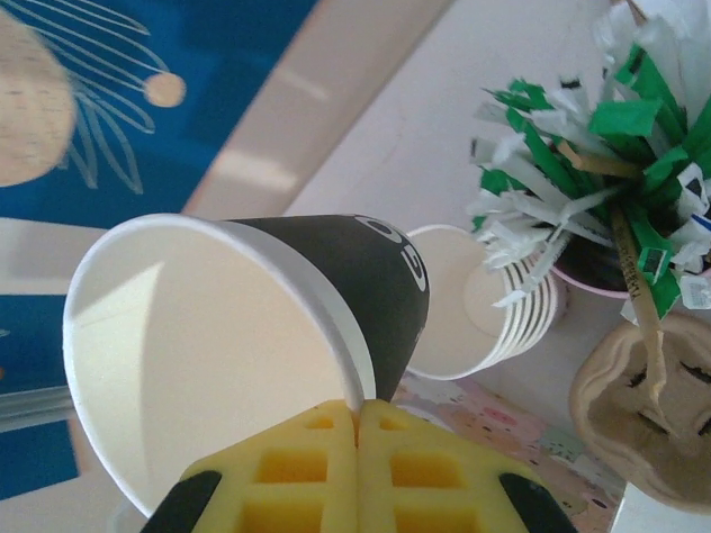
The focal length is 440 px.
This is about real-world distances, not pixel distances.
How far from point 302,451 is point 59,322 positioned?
65.4 cm

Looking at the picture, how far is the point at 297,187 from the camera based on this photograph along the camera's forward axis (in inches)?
23.59

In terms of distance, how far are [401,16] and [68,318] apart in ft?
1.549

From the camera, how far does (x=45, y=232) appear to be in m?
0.466

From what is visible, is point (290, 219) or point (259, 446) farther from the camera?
point (290, 219)

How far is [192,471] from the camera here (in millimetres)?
64

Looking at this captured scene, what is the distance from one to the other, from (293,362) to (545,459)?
252 millimetres

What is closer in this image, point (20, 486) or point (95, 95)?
point (95, 95)

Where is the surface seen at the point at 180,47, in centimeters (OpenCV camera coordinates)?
(-15.3, -19.2, 38.3)

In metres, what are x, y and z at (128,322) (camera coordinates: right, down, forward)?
(-0.066, 0.016, 0.128)

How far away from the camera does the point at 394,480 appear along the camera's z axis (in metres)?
0.069

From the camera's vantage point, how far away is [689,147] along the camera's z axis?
0.168 metres

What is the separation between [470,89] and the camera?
44.8 cm

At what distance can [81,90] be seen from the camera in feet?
1.217

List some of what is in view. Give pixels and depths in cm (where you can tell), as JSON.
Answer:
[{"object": "cardboard cup carrier", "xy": [648, 390]}, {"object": "lidless paper cup", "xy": [233, 335], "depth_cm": 14.9}]

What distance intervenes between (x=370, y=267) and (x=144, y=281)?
65mm

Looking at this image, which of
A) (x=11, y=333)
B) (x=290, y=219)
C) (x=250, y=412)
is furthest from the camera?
(x=11, y=333)

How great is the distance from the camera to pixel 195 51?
0.392 metres
